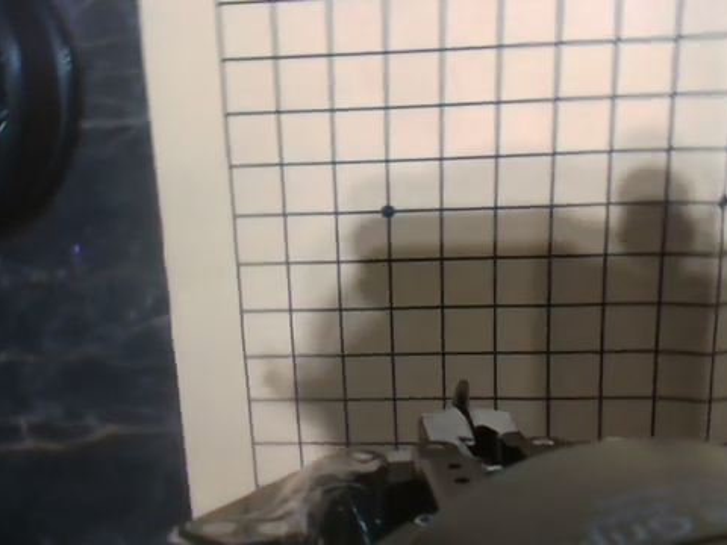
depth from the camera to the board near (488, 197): 12.0 inches.
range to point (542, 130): 11.7 inches.
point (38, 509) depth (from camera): 14.0 inches.
